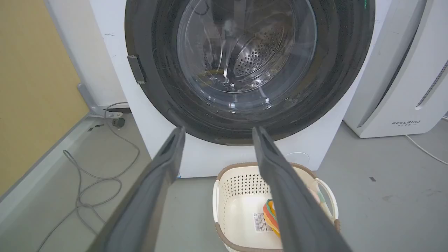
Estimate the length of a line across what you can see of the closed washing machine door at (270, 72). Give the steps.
Physical size ≈ 48.4 cm
Opposite edges: (133, 72), (357, 72)
Size in the image = 357 - 133 = 224 px
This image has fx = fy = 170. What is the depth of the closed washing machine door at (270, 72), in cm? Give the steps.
Depth = focal length · physical size / size in the image = 170 · 48.4 / 224 = 36.7 cm
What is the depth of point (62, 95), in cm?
82.3
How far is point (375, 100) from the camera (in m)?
0.701
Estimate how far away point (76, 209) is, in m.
0.609
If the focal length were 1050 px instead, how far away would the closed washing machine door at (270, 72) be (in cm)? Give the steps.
Depth = focal length · physical size / size in the image = 1050 · 48.4 / 224 = 226.9 cm
